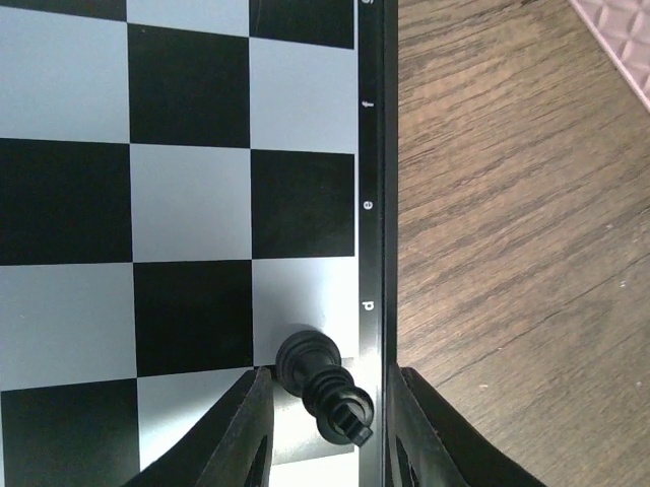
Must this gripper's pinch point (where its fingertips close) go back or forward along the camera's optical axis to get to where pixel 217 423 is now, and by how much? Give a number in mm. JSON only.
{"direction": "back", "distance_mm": 30}

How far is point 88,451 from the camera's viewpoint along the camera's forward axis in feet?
0.35

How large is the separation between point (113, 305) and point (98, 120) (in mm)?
49

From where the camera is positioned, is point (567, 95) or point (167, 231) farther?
point (567, 95)

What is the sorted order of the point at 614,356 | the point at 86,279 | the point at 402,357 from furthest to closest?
the point at 614,356 > the point at 402,357 > the point at 86,279

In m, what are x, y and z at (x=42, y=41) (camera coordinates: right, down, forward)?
(-0.071, -0.051, 0.098)

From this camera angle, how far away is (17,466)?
0.332 feet

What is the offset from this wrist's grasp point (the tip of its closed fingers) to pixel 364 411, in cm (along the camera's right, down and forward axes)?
(0.7, 0.0, -1.2)

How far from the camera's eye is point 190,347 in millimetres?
111

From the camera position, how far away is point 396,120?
12.7cm

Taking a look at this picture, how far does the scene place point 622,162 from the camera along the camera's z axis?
175 mm

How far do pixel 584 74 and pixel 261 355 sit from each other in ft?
0.57

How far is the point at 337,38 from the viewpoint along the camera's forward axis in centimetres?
11.9

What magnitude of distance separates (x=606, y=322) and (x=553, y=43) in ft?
0.40

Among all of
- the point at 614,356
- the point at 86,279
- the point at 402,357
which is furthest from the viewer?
the point at 614,356

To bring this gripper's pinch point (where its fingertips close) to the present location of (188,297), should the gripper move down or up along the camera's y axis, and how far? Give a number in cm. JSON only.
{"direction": "up", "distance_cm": 2.1}

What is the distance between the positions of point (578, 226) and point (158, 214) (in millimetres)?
165

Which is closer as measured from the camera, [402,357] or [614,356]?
[402,357]

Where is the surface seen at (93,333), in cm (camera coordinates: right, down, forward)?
(-6.2, 2.3, 10.4)

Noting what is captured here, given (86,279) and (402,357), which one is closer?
(86,279)

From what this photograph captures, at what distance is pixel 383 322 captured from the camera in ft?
0.42

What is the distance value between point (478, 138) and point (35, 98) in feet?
0.47

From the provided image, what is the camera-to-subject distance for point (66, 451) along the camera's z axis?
10.4cm

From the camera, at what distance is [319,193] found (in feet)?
0.39

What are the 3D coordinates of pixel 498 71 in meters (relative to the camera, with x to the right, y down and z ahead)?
(0.066, -0.069, 0.155)

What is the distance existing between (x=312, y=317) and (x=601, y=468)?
0.538 feet

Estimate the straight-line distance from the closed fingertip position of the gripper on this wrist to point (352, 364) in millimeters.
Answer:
31
